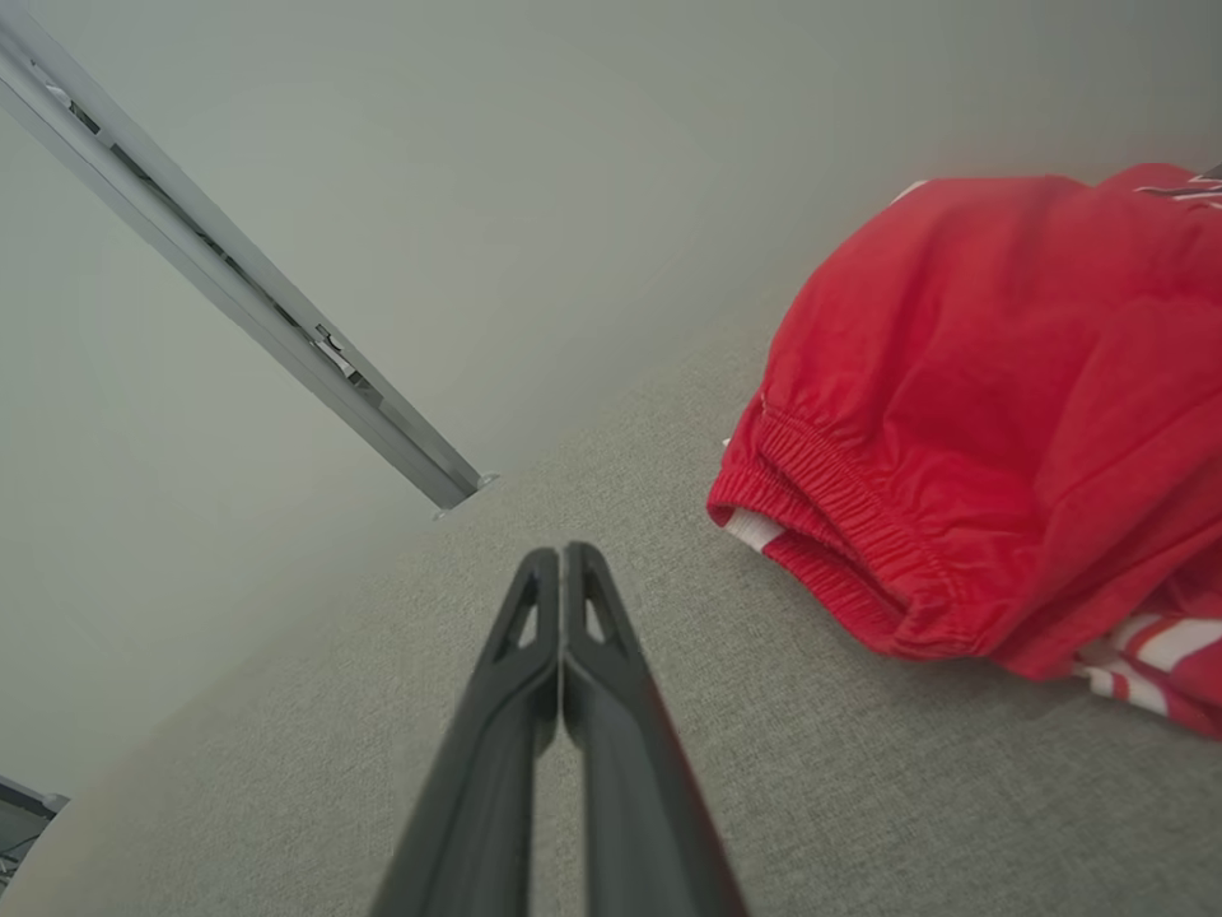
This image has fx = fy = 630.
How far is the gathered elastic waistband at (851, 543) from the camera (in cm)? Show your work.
Physical size: about 9.1 cm
Edge pixels: (763, 465), (976, 654)
Size in the image = sqrt((976 - 763)^2 + (654 - 465)^2) = 285 px
Distance from the camera = focal length * physical size / size in the image = 630 * 9.1 / 285 = 20.1 cm
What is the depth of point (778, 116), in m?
0.593
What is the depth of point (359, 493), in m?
0.805
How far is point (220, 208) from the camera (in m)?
0.617
